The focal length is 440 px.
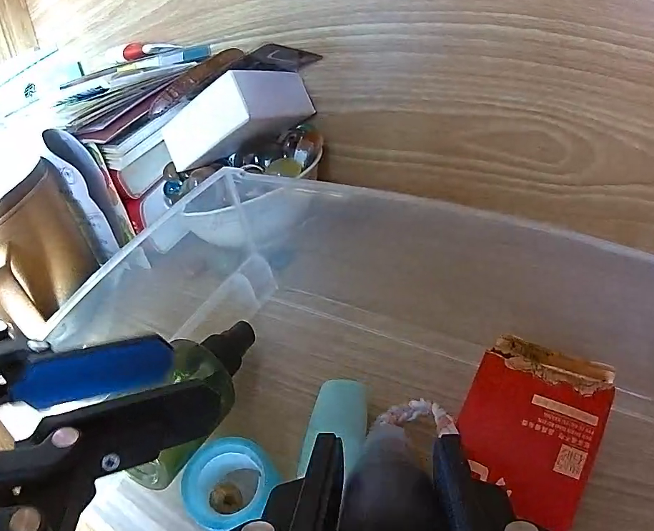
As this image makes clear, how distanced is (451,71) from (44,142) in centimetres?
24.6

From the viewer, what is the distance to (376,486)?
0.096 meters

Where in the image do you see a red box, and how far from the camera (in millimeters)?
[534, 438], 133 millimeters

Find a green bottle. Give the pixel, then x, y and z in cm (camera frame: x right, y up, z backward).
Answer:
(198, 366), at (-5.4, -4.0, -17.4)

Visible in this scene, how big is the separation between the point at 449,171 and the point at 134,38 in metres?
0.295

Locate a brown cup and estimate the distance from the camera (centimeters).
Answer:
(28,244), 22.8 centimeters

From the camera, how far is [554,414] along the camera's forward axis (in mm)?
135

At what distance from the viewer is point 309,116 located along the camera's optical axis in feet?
0.965

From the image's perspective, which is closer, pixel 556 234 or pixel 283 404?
pixel 556 234

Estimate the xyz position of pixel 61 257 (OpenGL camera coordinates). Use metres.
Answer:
(-0.175, 0.012, -0.255)

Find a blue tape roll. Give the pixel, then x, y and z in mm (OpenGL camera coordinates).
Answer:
[226, 484], at (-42, -84, -156)

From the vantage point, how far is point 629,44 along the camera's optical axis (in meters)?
0.170

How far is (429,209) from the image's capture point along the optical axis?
168mm

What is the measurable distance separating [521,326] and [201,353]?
5.39 inches

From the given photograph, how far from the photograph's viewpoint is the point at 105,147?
0.848 ft

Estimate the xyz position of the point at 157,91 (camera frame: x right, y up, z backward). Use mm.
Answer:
(-117, 122, -272)

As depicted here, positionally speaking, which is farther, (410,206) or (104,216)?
(104,216)

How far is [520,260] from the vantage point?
158 mm

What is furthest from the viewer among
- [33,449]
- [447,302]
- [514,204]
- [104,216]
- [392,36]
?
[104,216]

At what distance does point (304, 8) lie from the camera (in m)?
0.254

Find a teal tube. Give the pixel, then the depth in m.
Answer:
(337, 417), 0.167 m

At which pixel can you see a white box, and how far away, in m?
(242, 108), 0.236 m

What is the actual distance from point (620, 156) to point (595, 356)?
0.125m
